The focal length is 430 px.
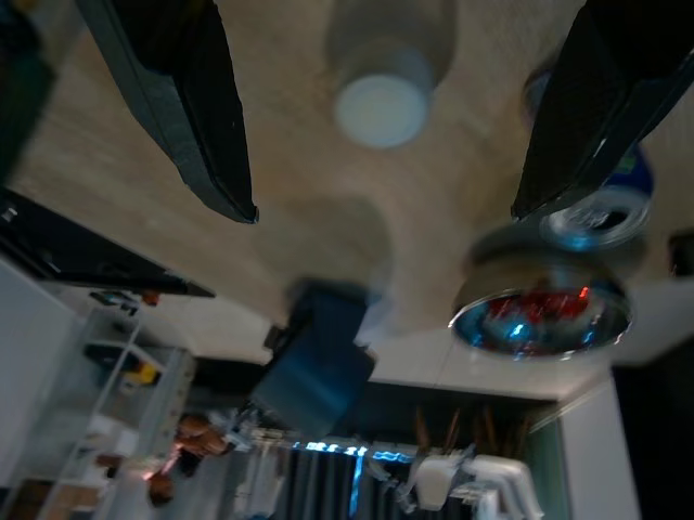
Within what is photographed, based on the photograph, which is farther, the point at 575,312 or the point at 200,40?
the point at 575,312

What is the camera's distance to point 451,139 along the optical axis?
1.057ft

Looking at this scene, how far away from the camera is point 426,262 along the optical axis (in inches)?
18.33

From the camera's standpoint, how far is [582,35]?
3.02 inches

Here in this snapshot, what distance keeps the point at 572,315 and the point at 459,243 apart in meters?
0.146

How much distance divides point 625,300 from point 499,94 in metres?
0.218

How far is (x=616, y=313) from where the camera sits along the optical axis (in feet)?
1.317

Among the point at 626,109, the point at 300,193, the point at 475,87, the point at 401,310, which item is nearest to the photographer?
the point at 626,109

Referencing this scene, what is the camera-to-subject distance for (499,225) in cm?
39.7

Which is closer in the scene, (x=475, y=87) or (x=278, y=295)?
(x=475, y=87)

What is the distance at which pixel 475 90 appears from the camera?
0.285 metres

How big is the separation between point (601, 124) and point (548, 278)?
12.98 inches

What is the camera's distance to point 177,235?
48.9 centimetres

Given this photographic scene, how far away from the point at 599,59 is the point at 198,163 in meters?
0.071

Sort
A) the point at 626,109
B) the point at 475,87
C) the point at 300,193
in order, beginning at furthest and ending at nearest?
the point at 300,193 → the point at 475,87 → the point at 626,109

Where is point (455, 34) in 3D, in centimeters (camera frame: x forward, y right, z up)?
(25.4, 6.4, 14.1)

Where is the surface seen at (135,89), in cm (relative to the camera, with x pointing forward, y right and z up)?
(6.5, -3.3, 2.7)

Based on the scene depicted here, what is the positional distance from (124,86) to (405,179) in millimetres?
315

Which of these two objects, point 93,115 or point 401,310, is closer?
point 93,115

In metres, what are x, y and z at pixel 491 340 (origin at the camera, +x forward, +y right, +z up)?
(0.496, 0.165, -0.082)

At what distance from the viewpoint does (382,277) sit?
50.8 cm

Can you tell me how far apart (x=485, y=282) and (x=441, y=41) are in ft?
0.735

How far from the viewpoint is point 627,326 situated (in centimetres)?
39.2
